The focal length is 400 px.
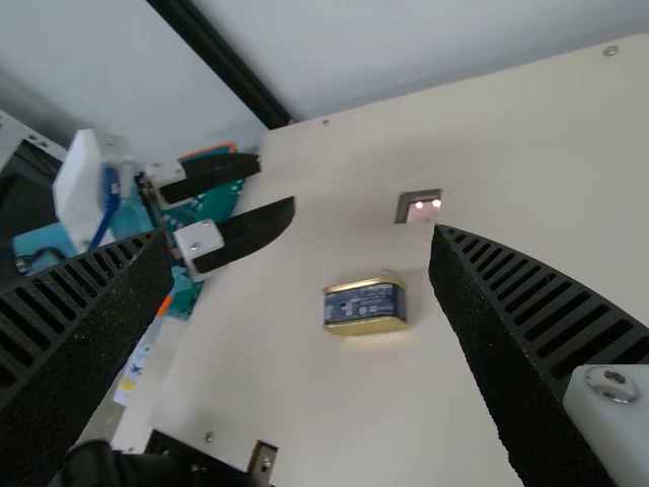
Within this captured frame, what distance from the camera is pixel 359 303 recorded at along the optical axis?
458mm

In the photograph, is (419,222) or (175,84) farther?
(175,84)

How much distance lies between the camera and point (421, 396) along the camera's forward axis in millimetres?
423

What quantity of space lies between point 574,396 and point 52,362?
0.088 meters

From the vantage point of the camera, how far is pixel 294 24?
63.8cm

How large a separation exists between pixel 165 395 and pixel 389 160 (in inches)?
20.38

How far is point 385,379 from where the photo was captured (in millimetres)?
453

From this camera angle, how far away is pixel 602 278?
379 mm

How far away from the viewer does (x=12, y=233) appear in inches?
41.66

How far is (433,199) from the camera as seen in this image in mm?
530

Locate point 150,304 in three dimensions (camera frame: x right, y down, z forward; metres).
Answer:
(-0.048, 0.017, 0.108)

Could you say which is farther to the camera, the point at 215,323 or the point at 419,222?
the point at 215,323

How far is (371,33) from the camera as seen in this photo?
24.38 inches

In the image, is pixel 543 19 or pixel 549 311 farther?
pixel 543 19

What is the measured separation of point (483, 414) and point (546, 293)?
14.02 inches

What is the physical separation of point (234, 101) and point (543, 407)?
0.900m

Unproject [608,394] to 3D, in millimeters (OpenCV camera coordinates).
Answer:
(42, 22, 59)

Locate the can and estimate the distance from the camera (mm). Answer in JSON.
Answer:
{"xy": [365, 307], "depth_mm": 451}
